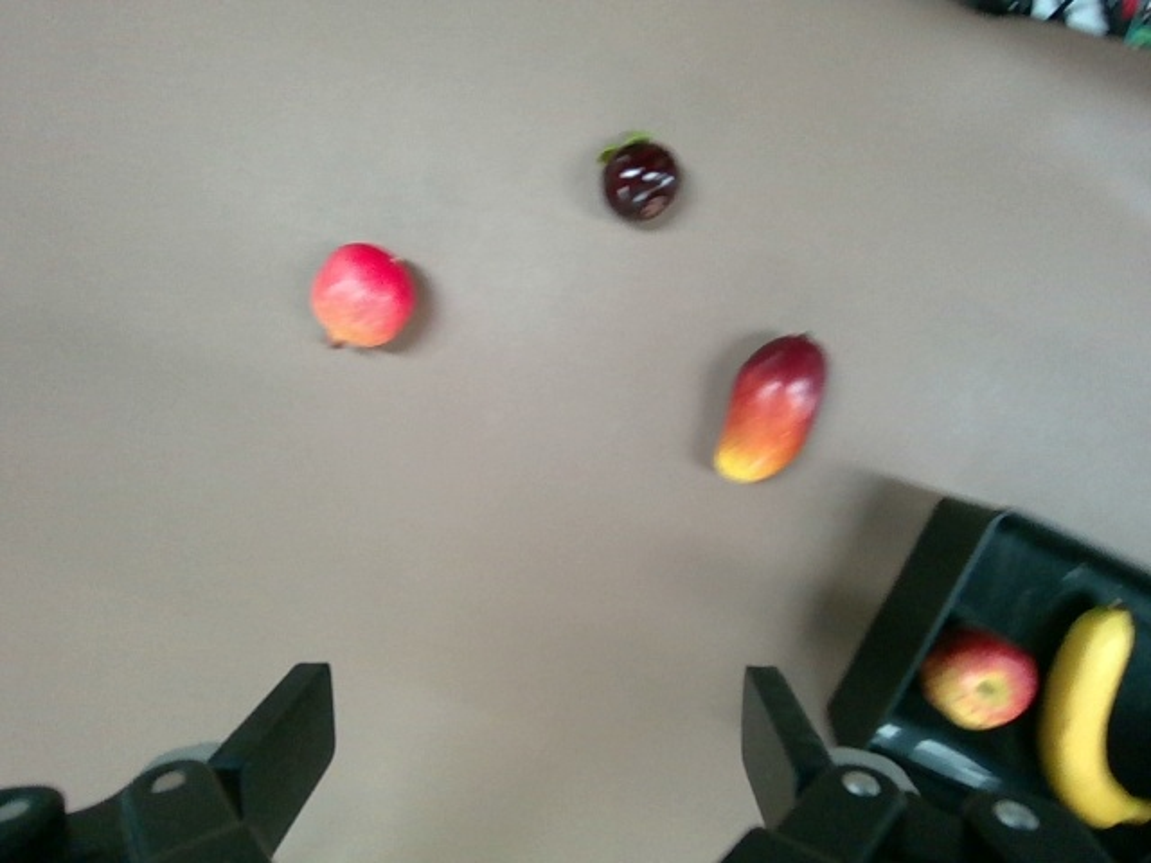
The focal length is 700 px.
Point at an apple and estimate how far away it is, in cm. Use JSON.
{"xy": [977, 678], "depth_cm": 52.1}
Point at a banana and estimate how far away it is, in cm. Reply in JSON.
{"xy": [1088, 666], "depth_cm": 54.0}
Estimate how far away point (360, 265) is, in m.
0.524
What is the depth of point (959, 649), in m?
0.531
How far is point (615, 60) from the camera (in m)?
0.549
